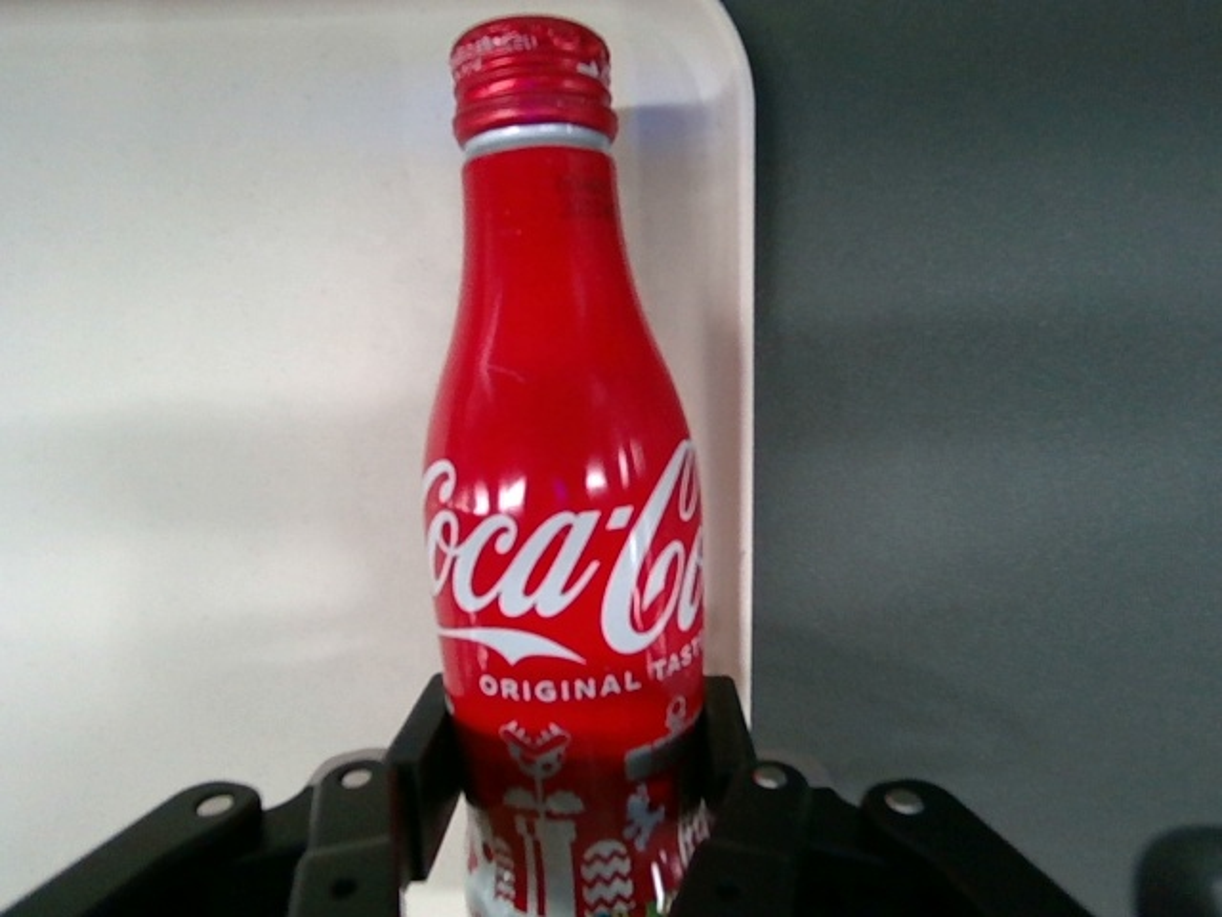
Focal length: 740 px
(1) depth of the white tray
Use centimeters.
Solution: 17.3 centimeters.
